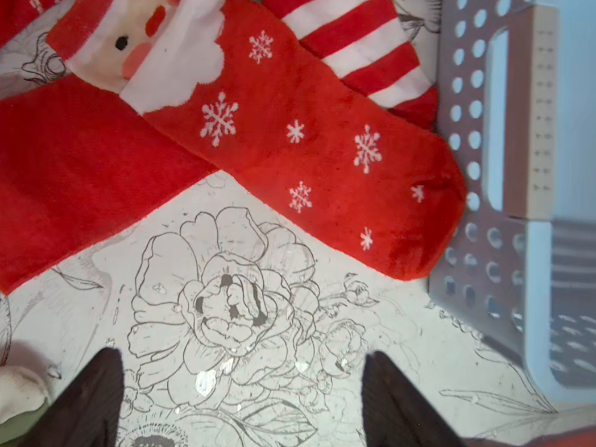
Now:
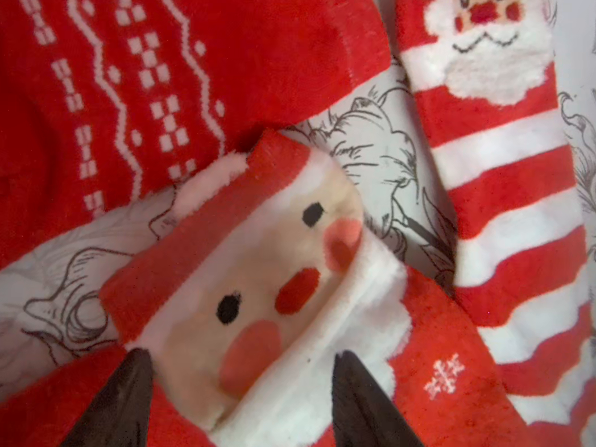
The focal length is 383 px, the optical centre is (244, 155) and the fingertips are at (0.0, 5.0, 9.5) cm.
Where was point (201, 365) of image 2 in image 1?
[111, 73]
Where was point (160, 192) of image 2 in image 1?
out of view
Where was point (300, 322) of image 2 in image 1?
[157, 35]
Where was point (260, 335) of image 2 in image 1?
[140, 50]
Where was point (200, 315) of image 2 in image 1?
[105, 48]
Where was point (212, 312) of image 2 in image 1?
[112, 46]
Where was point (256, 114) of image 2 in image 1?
out of view
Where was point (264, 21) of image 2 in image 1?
out of view
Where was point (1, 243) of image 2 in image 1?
out of view
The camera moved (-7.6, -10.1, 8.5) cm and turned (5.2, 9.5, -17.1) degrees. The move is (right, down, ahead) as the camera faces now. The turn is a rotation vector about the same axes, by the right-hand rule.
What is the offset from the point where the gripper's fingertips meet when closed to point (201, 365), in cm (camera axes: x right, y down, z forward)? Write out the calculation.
Match in image 1: (111, 73)
Lens distortion: small
Without the rotation = (111, 73) rotated by (-5.2, -9.5, 17.1) degrees = (67, 57)
Disparity in y = 57 - 365 = -308 px
Pixels from centre = 57 - 155 = -98 px
Depth = (focal length · move down - pixels from centre · move ahead) / disparity = (383 · (-10.1) - (-98) · 8.5) / (-308) = (-3868.3 - (-833)) / (-308) = -3035.3 / (-308) = 9.9 cm
Right of the camera ≈ -1.1 cm
Down from the camera ≈ 5.1 cm
Offset = (right, down, depth) - fingertips = (-1.1, 5.1, 9.9) - (0.0, 5.0, 9.5) = (-1.1, 0.1, 0.4) cm
Is that point where the fingertips would close? yes
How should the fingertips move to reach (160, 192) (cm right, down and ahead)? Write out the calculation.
Match in image 1: out of view, so can't triangulate
Estimated depth ≈ 11.4 cm
Right of the camera = (x - centre x) · depth / focal length = (160 - 244) · 11.4 / 383 = -2.5 cm
Down from the camera = (y - centre y) · depth / focal length = (192 - 155) · 11.4 / 383 = 1.1 cm
Offset = (right, down, depth) - fingertips = (-2.5, 1.1, 11.4) - (0.0, 5.0, 9.5) = (-2.5, -3.9, 1.9) cm
Is that point where the fingertips would close? no
